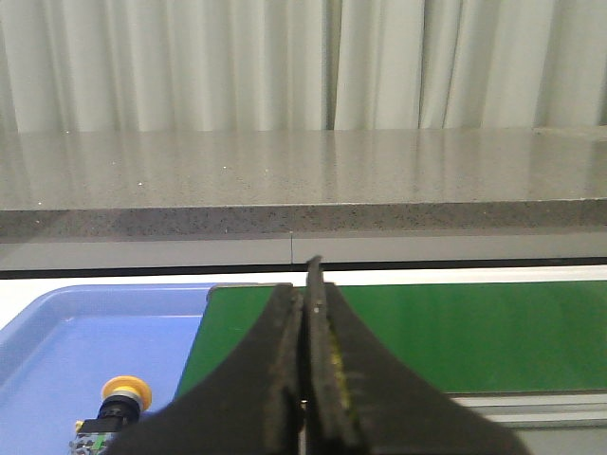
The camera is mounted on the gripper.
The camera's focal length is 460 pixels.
Q1. Please report the distance between the lens and pixel 411,381. (in cm) Roughly is fine.
A1. ~7 cm.

Q2. How much is the distance from pixel 538,410 to pixel 411,381 (cm)? Roughly is fine.
A2. ~29 cm.

Q3. Estimate the distance between the camera and pixel 538,410. (in cm) Roughly is fine.
A3. ~30 cm.

Q4. hey which is further back, pixel 218,243 or pixel 574,298
A4. Pixel 218,243.

Q5. Depth estimate for pixel 592,231, please. (in cm) Roughly is fine.
A5. ~61 cm.

